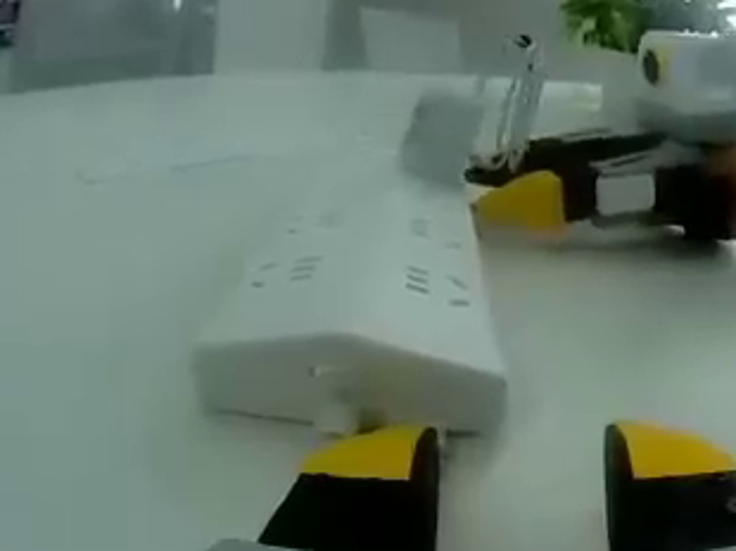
Prompt: Less than 50 millimeters between the lens and the spot at (594,542)?
Response: No.

Prompt: What's the depth to the spot at (402,383)? Roughly is fine.
Response: Approx. 141 millimeters.

Prompt: Please compare the spot at (464,359) and the spot at (110,29) and say which is nearer to the camera.
Response: The spot at (464,359).

Prompt: I need to know which of the spot at (689,549) and the spot at (105,307) is farther from the camera.
Response: The spot at (105,307).

Prompt: Let me know whether the spot at (435,53) is farther from the camera than 2000 millimeters.
Response: No.

